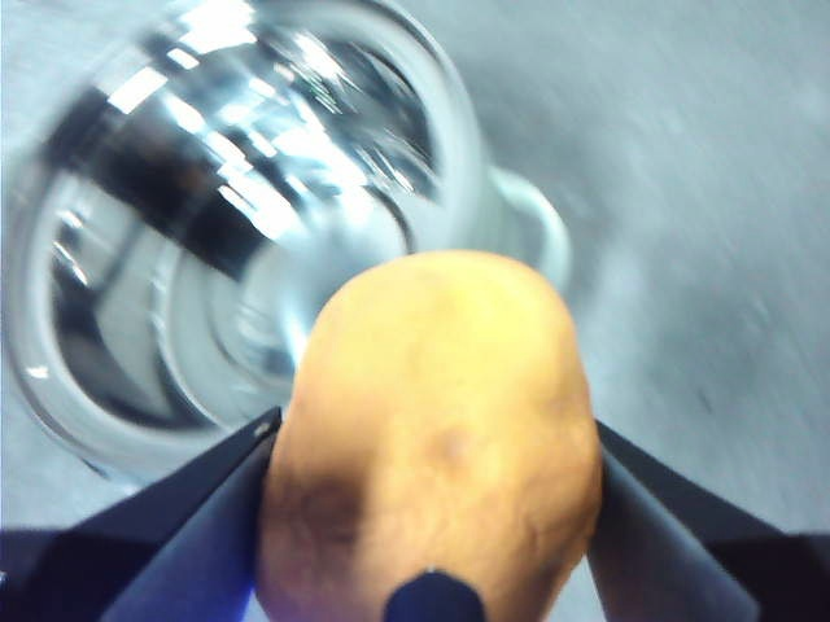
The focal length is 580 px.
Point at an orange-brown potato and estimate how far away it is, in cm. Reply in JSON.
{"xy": [436, 446], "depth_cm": 8.1}
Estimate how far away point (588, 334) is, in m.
0.329
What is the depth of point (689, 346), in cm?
31.2
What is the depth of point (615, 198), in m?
0.352
